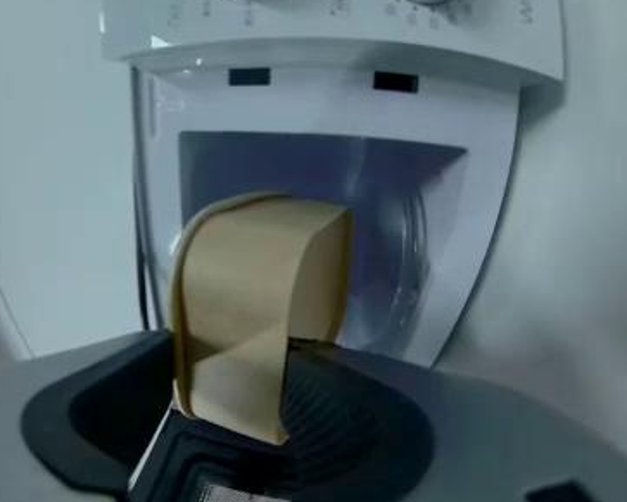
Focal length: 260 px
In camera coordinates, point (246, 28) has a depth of 9.3 centimeters.
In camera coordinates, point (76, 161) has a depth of 43.6 centimeters.
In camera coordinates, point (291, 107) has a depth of 14.4 centimeters.
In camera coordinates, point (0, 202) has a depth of 48.2 centimeters.
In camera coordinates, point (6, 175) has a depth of 43.6 centimeters.
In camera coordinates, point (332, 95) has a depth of 14.1 centimeters.
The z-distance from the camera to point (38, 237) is 54.8 centimeters.
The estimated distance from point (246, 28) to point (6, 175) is 101.5 centimeters.
